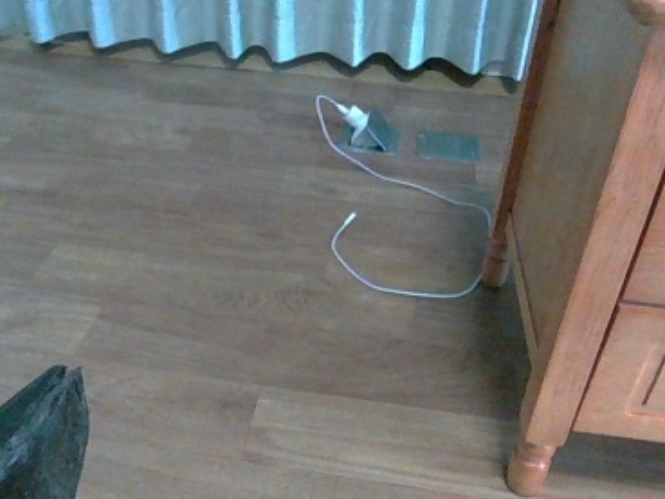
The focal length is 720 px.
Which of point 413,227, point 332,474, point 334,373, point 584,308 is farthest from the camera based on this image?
point 413,227

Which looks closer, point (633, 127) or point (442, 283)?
point (633, 127)

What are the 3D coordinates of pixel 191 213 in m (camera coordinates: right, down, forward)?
(-0.229, -0.058, 1.162)

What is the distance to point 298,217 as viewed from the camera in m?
1.173

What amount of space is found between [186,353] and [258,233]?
0.937ft

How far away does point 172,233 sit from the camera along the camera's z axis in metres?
1.109

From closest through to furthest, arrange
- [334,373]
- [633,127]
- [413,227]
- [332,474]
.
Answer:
[633,127] → [332,474] → [334,373] → [413,227]

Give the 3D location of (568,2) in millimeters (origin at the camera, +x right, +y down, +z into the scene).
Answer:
(228, -239, 705)

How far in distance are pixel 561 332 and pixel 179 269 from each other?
60.1 cm

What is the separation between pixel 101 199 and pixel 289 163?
345mm

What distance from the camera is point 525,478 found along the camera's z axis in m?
0.729

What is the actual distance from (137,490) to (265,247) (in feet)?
1.503

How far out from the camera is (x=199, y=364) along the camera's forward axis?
0.882 m

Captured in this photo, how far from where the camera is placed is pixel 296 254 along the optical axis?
1.086m

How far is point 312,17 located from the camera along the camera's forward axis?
5.482 feet

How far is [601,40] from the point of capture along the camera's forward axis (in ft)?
1.857

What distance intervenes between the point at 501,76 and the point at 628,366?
122.8cm

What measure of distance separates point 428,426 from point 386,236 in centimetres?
39.0

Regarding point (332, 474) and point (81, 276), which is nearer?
point (332, 474)

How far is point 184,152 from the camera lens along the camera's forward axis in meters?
1.334

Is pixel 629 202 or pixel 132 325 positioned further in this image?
pixel 132 325

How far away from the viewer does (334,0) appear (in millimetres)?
1647

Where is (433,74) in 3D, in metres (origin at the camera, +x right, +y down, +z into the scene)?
(0.241, -0.420, 1.741)
